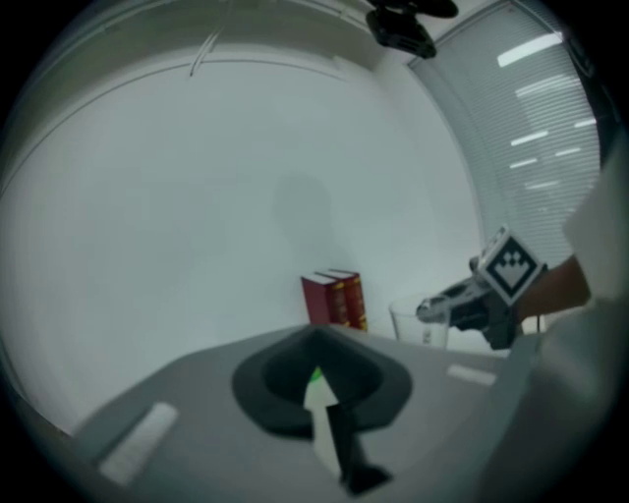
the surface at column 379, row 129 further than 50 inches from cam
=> no
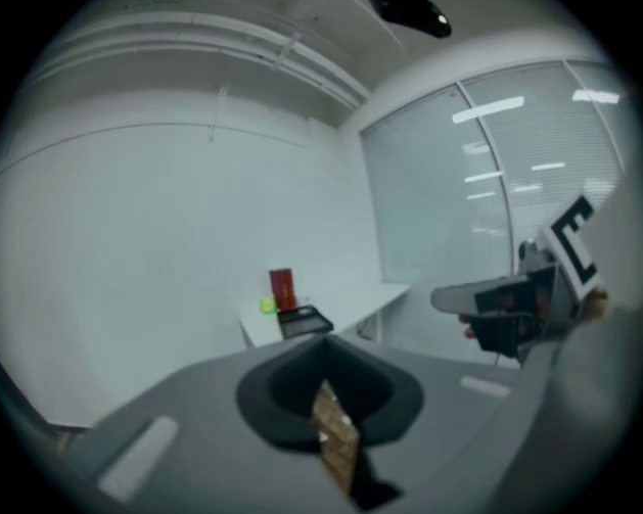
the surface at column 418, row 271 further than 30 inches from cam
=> yes
